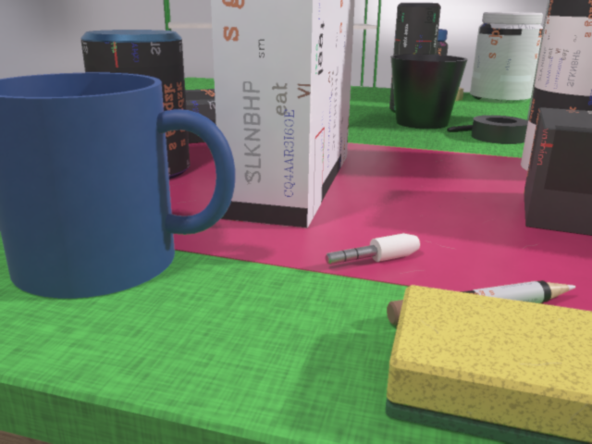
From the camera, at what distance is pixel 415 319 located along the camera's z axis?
0.669 ft

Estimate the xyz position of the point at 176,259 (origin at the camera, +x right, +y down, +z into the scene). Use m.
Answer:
(-0.067, 0.021, 0.302)

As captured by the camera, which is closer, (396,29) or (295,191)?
(295,191)

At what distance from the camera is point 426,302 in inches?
8.51

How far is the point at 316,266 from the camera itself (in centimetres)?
29.4

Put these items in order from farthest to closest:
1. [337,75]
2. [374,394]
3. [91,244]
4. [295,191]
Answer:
[337,75], [295,191], [91,244], [374,394]

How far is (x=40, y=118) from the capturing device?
0.227 meters

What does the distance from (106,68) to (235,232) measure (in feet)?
0.524

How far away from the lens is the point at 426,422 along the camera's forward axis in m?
0.185

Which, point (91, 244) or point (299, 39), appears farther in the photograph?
point (299, 39)

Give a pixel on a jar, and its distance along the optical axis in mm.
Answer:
(506, 56), 758 mm

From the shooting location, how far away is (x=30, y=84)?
0.288 meters

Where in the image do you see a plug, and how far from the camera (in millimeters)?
(378, 249), 297 millimeters

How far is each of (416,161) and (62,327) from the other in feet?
1.133

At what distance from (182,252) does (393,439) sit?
0.171 metres

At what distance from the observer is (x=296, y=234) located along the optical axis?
335 mm

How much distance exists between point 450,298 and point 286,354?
0.071 meters

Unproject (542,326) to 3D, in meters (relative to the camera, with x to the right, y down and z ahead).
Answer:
(0.091, 0.039, 0.200)

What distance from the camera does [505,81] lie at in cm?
77.0
